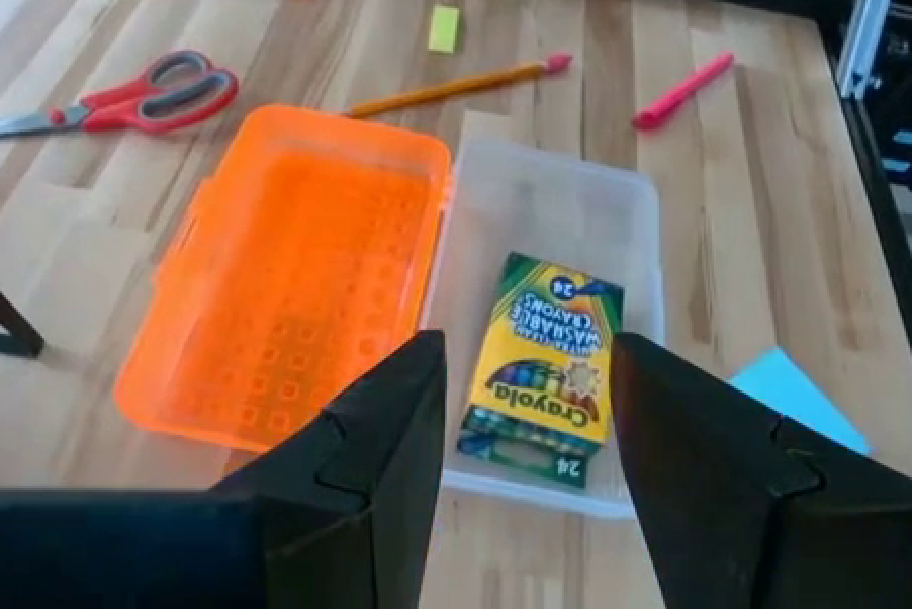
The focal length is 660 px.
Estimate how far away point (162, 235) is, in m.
0.401
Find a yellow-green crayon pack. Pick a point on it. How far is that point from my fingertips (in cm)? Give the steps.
Where the fingertips would meet: pixel (540, 365), depth ≈ 11.0 cm
Yellow-green crayon pack: pixel (536, 423), depth ≈ 33.2 cm
Ahead = object depth - fingertip depth = 33.2 - 11.0 = 22.2 cm
Right of the fingertips ≈ 1.9 cm
Down from the fingertips ≈ 6.9 cm
Total distance = √(ahead² + right² + down²) = √(22.2² + 1.9² + 6.9²) = 23.3 cm
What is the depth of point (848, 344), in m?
0.424
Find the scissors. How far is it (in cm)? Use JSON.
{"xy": [180, 92], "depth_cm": 45.1}
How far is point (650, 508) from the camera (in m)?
0.089
